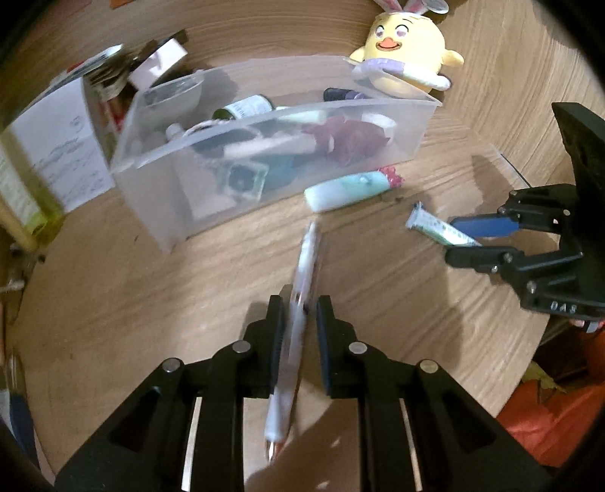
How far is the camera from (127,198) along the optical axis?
0.096 metres

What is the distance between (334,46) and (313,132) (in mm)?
353

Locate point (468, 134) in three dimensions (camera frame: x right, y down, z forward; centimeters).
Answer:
(28.6, -19.1, 29.2)

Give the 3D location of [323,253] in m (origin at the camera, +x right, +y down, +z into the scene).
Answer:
(0.014, 0.005, 0.152)

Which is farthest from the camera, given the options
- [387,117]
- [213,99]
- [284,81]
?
[284,81]

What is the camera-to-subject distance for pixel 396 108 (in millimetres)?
146

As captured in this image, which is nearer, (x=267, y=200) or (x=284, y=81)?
(x=267, y=200)

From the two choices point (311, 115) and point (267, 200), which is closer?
point (311, 115)

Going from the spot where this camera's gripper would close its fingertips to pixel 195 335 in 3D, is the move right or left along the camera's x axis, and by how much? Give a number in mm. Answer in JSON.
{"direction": "left", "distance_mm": 62}

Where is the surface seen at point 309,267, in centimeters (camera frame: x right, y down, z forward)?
(0.4, 1.3, 13.8)

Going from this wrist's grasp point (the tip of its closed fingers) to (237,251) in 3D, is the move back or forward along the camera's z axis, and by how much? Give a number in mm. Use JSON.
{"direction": "forward", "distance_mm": 21}

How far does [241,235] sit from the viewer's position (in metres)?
0.158

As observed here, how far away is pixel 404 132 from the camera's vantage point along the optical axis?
0.177 metres

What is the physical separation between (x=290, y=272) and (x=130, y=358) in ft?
0.399

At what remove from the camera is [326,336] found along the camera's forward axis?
0.290ft

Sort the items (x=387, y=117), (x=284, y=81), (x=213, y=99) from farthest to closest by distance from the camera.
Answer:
(x=284, y=81), (x=213, y=99), (x=387, y=117)

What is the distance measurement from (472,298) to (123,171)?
0.758 feet

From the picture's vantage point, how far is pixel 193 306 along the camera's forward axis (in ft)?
0.420

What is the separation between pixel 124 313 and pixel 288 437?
12.9 cm

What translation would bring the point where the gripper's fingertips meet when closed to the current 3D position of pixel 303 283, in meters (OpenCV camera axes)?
(0.001, -0.013, 0.001)

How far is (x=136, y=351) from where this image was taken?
107 millimetres

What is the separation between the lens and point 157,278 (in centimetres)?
13.6

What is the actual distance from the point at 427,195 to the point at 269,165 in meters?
0.146

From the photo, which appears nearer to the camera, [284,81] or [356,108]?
[356,108]

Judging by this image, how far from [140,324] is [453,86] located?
0.553 m

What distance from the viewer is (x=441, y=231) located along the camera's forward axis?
153mm

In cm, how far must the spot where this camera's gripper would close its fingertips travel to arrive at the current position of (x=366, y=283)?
4.4
